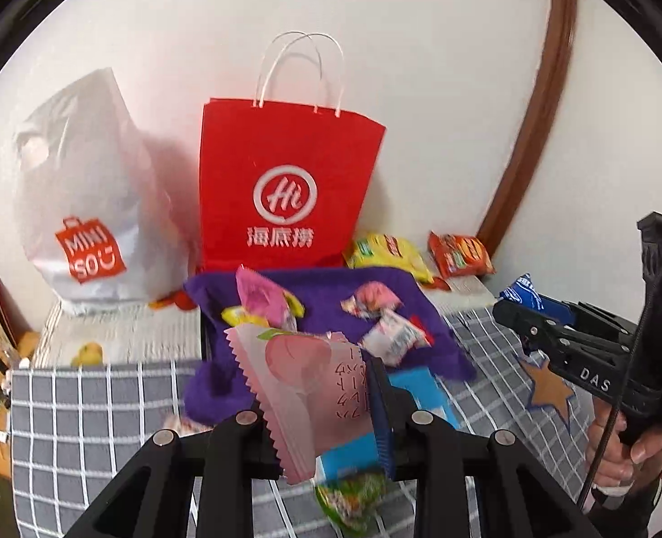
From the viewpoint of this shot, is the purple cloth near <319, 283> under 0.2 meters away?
no
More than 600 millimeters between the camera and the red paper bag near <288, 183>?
no
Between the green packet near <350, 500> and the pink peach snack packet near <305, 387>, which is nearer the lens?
Pretty sure it's the pink peach snack packet.
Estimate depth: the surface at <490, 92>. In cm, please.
Looks like 44 centimeters.
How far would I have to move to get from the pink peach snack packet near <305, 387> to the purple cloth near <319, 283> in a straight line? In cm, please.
Somewhere around 36 centimeters.
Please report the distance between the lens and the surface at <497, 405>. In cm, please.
32 centimeters.
